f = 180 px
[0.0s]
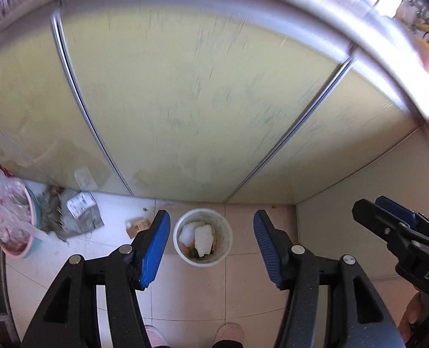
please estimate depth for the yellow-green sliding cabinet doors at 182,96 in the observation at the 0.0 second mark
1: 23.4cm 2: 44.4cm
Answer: 1
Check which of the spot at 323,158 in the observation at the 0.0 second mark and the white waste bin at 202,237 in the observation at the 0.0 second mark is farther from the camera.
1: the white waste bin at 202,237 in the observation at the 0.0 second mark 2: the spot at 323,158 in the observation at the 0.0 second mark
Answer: 1
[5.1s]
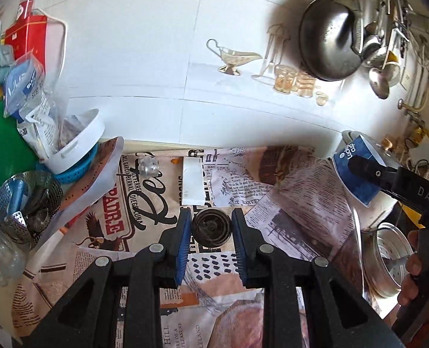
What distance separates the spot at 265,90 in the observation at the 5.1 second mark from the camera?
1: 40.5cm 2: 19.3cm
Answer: 1
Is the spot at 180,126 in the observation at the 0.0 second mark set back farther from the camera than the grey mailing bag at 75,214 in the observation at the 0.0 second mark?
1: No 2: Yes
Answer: 1
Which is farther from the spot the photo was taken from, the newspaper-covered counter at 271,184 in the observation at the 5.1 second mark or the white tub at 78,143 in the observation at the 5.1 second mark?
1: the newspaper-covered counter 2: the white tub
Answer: 1
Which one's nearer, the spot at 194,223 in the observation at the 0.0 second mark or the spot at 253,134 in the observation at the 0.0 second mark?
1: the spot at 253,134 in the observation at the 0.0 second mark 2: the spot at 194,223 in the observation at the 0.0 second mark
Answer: 1
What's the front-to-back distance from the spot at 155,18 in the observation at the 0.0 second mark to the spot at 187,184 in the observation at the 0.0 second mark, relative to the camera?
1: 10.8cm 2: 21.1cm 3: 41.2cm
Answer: 3
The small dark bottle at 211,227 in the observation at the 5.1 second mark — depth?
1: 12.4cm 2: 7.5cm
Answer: 1
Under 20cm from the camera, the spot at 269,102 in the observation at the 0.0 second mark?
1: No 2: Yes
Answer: 1
